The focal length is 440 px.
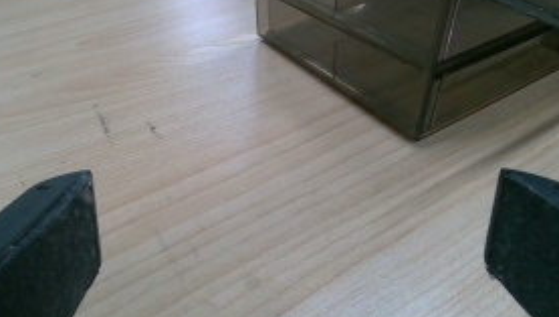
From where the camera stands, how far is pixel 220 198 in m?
0.18

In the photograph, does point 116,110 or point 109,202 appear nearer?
point 109,202

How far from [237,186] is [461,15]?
0.356 feet

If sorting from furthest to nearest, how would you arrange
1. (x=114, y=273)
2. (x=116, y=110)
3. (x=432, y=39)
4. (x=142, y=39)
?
(x=142, y=39) > (x=116, y=110) > (x=432, y=39) > (x=114, y=273)

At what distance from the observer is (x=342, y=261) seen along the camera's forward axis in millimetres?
156

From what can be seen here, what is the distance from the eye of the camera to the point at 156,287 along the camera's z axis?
0.15 m

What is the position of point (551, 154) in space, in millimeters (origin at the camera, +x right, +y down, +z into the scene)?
(118, -2, 200)

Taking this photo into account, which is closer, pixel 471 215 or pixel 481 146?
pixel 471 215

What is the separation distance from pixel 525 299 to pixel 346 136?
0.13m

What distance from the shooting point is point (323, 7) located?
0.715ft

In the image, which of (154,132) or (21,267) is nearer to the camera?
(21,267)

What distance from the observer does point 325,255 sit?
0.518ft

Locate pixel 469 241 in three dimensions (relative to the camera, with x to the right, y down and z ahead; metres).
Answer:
(0.068, 0.030, 0.163)

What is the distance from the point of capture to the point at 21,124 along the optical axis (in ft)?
0.71

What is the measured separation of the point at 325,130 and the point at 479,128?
72mm

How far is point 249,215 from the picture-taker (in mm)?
171

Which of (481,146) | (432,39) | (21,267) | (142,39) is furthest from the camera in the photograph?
(142,39)

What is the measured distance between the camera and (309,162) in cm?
19.4

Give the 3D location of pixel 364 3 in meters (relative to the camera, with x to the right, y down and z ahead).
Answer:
(0.036, -0.068, 0.195)

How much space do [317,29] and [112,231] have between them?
0.465 feet

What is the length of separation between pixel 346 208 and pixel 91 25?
236mm

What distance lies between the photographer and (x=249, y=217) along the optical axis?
171 mm

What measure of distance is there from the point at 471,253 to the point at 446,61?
0.249ft
